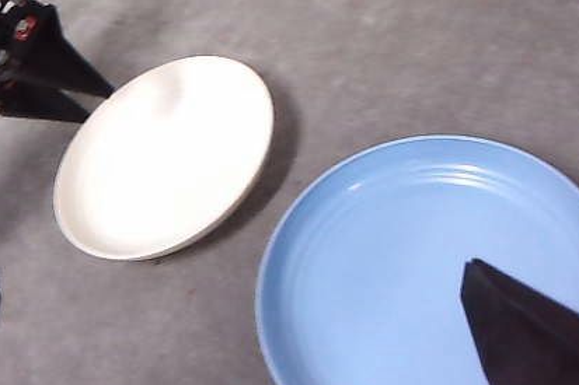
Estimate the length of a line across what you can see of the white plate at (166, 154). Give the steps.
Actual size ≈ 19.8 cm
Edges: (77, 247), (254, 71)
Apparent size = √((254 − 77)² + (247 − 71)²) = 250 px
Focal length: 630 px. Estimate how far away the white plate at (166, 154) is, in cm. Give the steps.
Depth = focal length × actual size ÷ apparent size = 630 × 19.8 ÷ 250 = 49.9 cm
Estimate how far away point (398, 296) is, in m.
0.377
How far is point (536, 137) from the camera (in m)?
0.406
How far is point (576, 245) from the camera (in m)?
0.347
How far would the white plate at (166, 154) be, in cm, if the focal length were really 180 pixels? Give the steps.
Depth = focal length × actual size ÷ apparent size = 180 × 19.8 ÷ 250 = 14.3 cm
